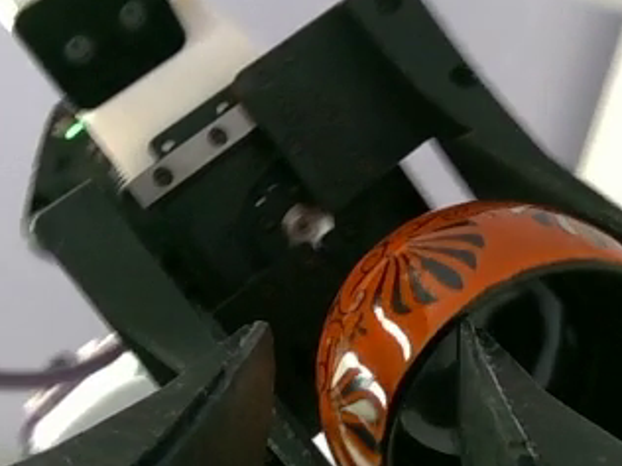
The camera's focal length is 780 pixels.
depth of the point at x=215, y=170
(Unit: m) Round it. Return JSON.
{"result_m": 0.24}

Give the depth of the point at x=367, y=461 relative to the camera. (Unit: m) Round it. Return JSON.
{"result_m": 0.14}

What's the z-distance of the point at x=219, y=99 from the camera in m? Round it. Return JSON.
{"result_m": 0.24}

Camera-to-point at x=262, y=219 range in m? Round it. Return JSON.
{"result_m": 0.24}

